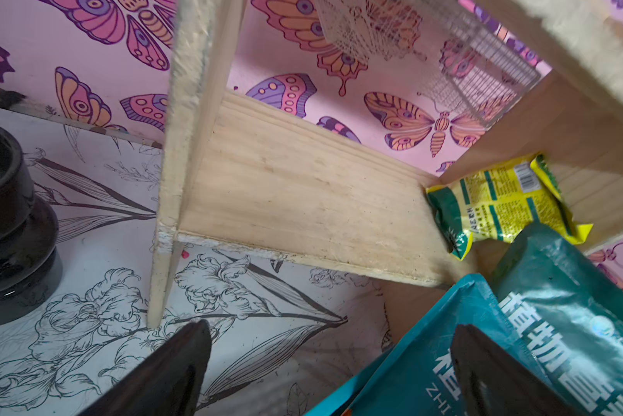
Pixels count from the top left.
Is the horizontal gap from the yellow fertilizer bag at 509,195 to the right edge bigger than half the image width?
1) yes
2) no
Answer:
2)
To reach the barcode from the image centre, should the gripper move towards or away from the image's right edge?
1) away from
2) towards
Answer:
2)
